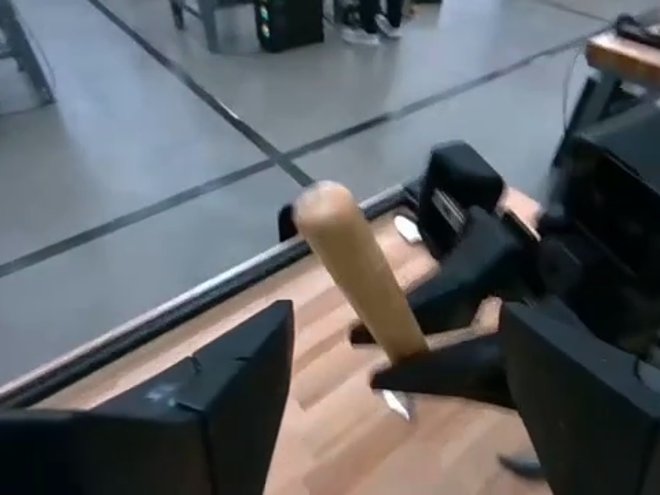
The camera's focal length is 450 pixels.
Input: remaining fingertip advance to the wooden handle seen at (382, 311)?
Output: approx. 32 millimeters
